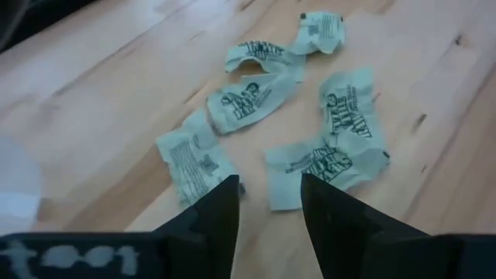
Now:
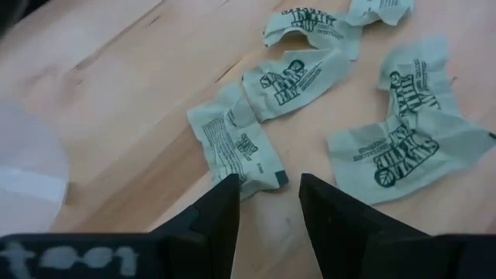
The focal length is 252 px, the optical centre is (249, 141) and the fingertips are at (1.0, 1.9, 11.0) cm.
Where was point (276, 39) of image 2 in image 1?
[234, 67]
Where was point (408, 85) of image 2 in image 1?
[342, 105]
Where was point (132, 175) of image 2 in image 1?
[102, 191]
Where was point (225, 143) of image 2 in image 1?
[190, 163]
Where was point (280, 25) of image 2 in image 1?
[237, 55]
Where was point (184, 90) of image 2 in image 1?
[153, 114]
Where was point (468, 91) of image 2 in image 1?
[388, 106]
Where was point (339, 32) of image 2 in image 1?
[287, 59]
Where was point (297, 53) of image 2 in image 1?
[253, 77]
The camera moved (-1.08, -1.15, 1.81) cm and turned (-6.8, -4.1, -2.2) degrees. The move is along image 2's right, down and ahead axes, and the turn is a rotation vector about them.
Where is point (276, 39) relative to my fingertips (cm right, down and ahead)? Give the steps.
Same point in image 1: (234, 67)
Lens distortion: small
Without the rotation = (234, 67) rotated by (6.8, 4.1, 2.2) degrees = (255, 33)
Shift in x = 255 - 276 = -21 px
Pixels from centre = 255 - 249 = 6 px
Depth = (focal length * move right - pixels from centre * move ahead) / shift = (252 * (-1.08) - 6 * 1.81) / (-21) = (-272.16 - 10.86) / (-21) = -283.02 / (-21) = 13.5 cm
Right of the camera = (x - centre x) * depth / focal length = (276 - 249) * 13.5 / 252 = 1.4 cm
Down from the camera = (y - centre y) * depth / focal length = (39 - 141) * 13.5 / 252 = -5.5 cm
From the fingertips = (right, down, depth) - fingertips = (1.4, -5.5, 13.5) - (1.0, 1.9, 11.0) = (0.4, -7.4, 2.5) cm
Is that point where the fingertips would close? no
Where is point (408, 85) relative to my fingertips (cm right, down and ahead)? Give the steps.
Same point in image 1: (342, 105)
Lens distortion: small
Without the rotation = (342, 105) rotated by (6.8, 4.1, 2.2) degrees = (368, 76)
Shift in x = 368 - 408 = -40 px
Pixels from centre = 368 - 249 = 119 px
Depth = (focal length * move right - pixels from centre * move ahead) / shift = (252 * (-1.08) - 119 * 1.81) / (-40) = (-272.16 - 215.39) / (-40) = -487.55 / (-40) = 12.2 cm
Right of the camera = (x - centre x) * depth / focal length = (408 - 249) * 12.2 / 252 = 7.7 cm
Down from the camera = (y - centre y) * depth / focal length = (85 - 141) * 12.2 / 252 = -2.7 cm
From the fingertips = (right, down, depth) - fingertips = (7.7, -2.7, 12.2) - (1.0, 1.9, 11.0) = (6.7, -4.6, 1.2) cm
Is that point where the fingertips would close? no
